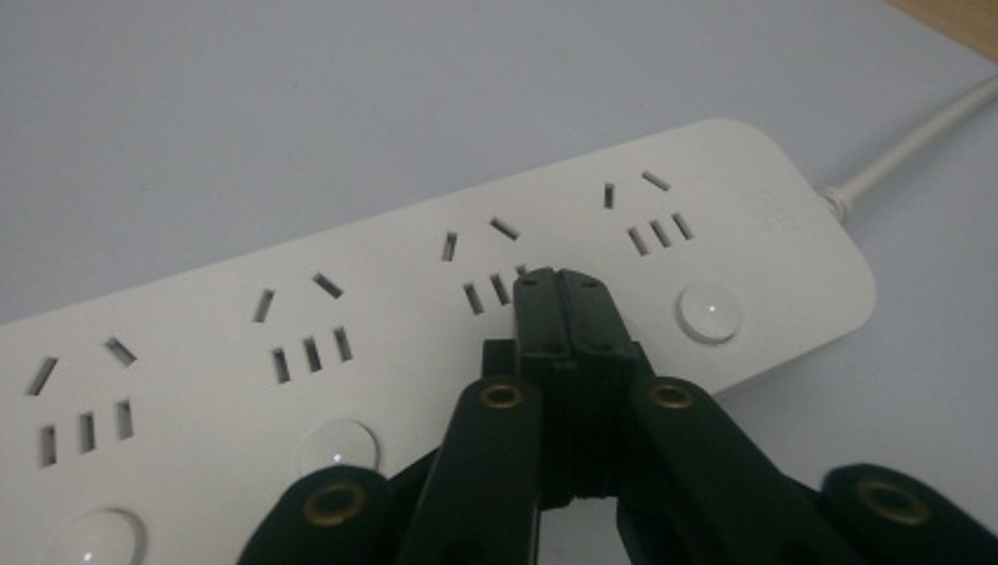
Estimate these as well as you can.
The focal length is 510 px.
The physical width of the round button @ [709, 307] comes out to 0.6 inches.
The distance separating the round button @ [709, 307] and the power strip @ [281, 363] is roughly 3.7 inches.
